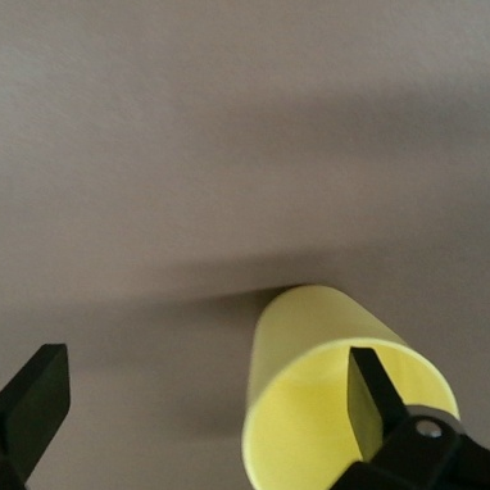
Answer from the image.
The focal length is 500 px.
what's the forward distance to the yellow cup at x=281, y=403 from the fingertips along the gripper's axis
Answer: 62 millimetres
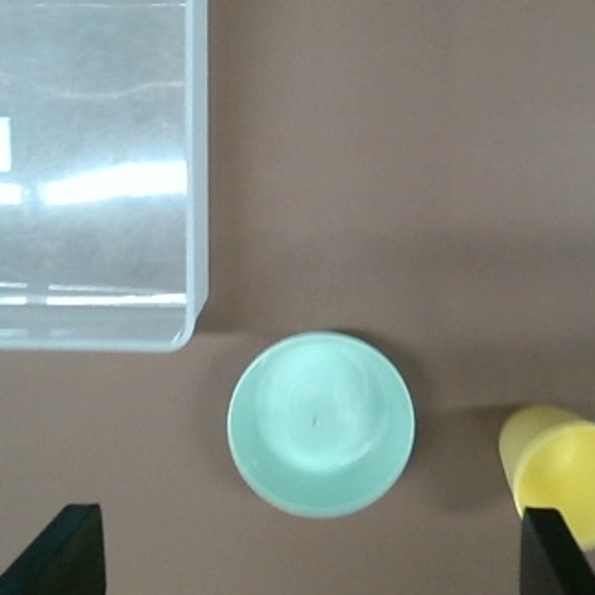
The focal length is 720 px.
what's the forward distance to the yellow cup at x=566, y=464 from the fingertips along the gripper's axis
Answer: 322 millimetres
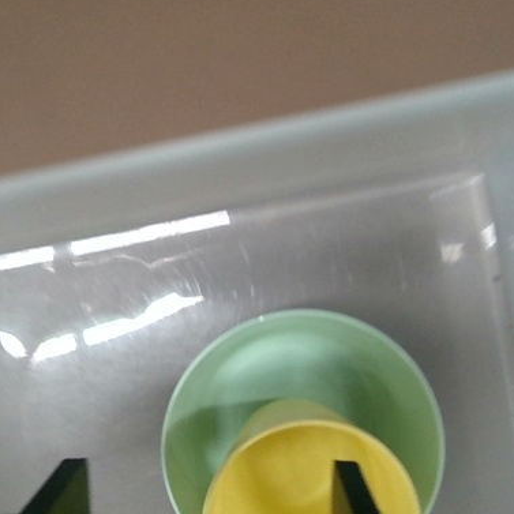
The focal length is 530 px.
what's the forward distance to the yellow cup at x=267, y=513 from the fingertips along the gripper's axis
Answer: 82 millimetres
